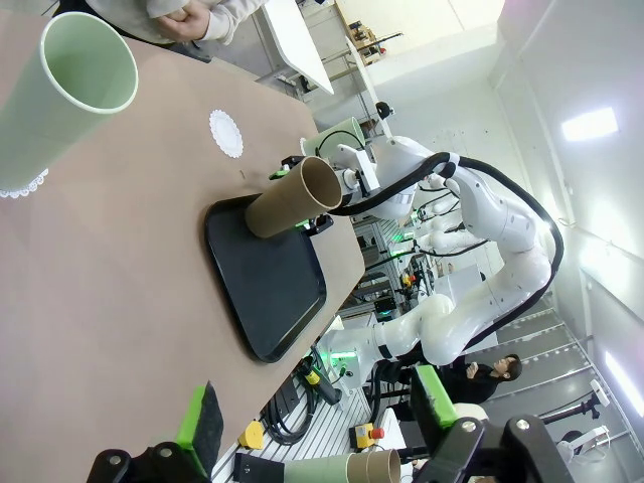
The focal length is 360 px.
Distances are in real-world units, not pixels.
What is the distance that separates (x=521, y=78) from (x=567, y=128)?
99.6 cm

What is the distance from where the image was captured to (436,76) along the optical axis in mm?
4019

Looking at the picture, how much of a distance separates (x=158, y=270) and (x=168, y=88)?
29.9 cm

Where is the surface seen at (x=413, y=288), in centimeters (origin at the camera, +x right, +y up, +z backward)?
(70.2, -29.1, -259.9)

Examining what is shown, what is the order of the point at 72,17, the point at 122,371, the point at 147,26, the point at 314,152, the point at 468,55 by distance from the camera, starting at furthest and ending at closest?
the point at 468,55
the point at 314,152
the point at 147,26
the point at 122,371
the point at 72,17

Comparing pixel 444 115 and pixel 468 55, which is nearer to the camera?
pixel 468 55

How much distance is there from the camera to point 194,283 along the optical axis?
45.6cm

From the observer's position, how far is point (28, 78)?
15.3 centimetres

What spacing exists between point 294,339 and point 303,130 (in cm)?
66.5

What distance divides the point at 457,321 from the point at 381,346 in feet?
0.832

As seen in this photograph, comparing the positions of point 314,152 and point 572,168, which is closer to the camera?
point 314,152

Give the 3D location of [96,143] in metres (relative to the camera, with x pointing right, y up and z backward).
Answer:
(-0.255, 0.121, -0.355)

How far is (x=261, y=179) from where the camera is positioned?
0.715 meters

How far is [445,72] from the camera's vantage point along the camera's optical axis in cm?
396.5

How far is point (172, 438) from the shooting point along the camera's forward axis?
0.338m

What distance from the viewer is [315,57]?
1644 mm

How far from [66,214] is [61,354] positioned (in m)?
0.137

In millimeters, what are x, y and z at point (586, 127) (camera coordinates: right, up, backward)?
(2482, 1119, -2583)

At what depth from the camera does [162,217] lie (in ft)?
1.421

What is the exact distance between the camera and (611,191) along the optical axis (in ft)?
8.118

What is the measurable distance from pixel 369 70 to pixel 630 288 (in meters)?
3.693

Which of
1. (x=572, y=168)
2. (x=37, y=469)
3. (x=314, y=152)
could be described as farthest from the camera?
(x=572, y=168)

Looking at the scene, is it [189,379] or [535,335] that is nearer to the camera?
[189,379]
